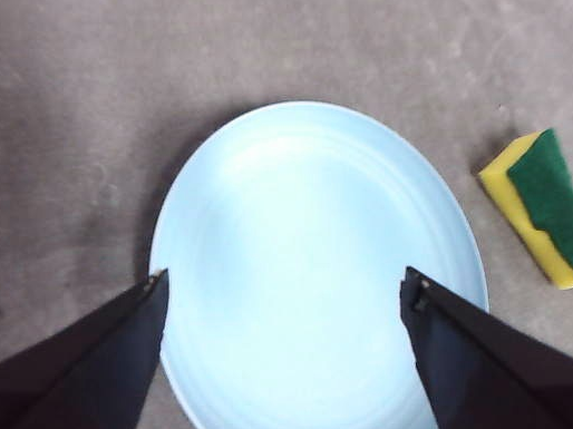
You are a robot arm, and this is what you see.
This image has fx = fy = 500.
Question: If the image centre were the origin and the x-axis pointed left, would the sponge's x value be negative or positive? Return JSON.
Answer: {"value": "negative"}

Question: If only the left half of the picture were kept, would the sponge be cropped out? Return JSON.
Answer: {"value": "yes"}

